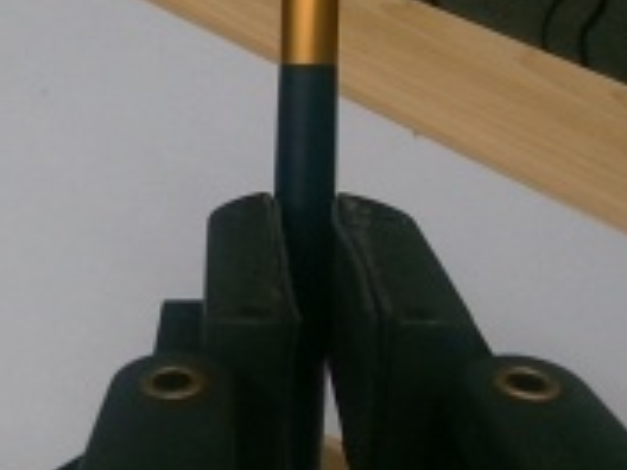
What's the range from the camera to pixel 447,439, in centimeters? Approximately 7.8cm
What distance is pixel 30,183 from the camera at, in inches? Approximately 11.8in
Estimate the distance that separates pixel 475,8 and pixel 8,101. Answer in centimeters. Approximately 127.8cm
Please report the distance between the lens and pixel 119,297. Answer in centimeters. Approximately 26.9cm
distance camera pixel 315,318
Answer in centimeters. Approximately 9.9cm
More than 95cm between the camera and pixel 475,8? Yes
